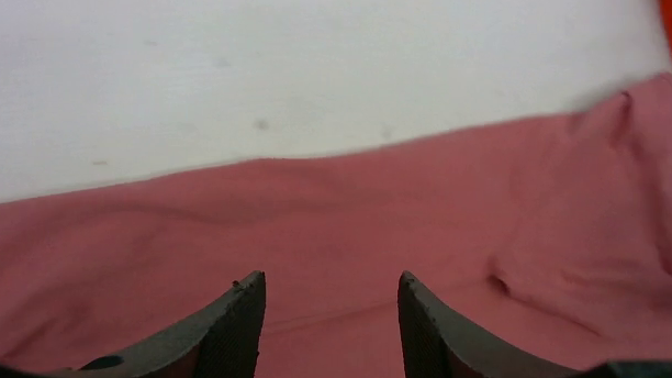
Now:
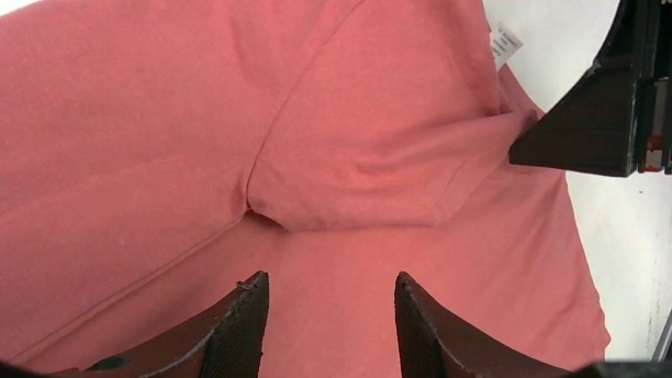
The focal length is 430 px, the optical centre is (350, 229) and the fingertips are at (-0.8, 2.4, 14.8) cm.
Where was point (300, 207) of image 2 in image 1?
[522, 284]
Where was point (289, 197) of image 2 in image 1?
[517, 275]
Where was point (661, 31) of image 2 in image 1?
out of view
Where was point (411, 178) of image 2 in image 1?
[596, 295]
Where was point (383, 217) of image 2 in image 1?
[570, 313]
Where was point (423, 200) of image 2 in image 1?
[600, 313]
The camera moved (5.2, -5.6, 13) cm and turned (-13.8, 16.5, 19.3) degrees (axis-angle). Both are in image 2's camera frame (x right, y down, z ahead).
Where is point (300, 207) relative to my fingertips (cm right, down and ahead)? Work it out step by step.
Same point in image 1: (522, 284)
Lens distortion: small
Without the rotation = (522, 284) rotated by (13.8, -16.5, -19.3) degrees = (384, 144)
Shift in x = 384 - 300 = 84 px
Pixels from centre = 384 - 350 = 34 px
Depth = (focal length * move right - pixels from centre * move ahead) / shift = (430 * 5.2 - 34 * 13) / 84 = (2236 - 442) / 84 = 1794 / 84 = 21.4 cm
Right of the camera = (x - centre x) * depth / focal length = (300 - 350) * 21.4 / 430 = -2.5 cm
Down from the camera = (y - centre y) * depth / focal length = (207 - 229) * 21.4 / 430 = -1.1 cm
Offset = (right, down, depth) - fingertips = (-2.5, -1.1, 21.4) - (-0.8, 2.4, 14.8) = (-1.7, -3.5, 6.6) cm
Between the fingers? no
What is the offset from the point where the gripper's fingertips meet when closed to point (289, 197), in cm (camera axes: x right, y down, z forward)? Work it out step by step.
Same point in image 1: (517, 275)
Lens distortion: small
Without the rotation = (517, 275) rotated by (13.8, -16.5, -19.3) degrees = (377, 138)
Shift in x = 377 - 289 = 88 px
Pixels from centre = 377 - 350 = 27 px
Depth = (focal length * move right - pixels from centre * move ahead) / shift = (430 * 5.2 - 27 * 13) / 88 = (2236 - 351) / 88 = 1885 / 88 = 21.4 cm
Right of the camera = (x - centre x) * depth / focal length = (289 - 350) * 21.4 / 430 = -3.0 cm
Down from the camera = (y - centre y) * depth / focal length = (197 - 229) * 21.4 / 430 = -1.6 cm
Offset = (right, down, depth) - fingertips = (-3.0, -1.6, 21.4) - (-0.8, 2.4, 14.8) = (-2.2, -4.0, 6.6) cm
Between the fingers? no
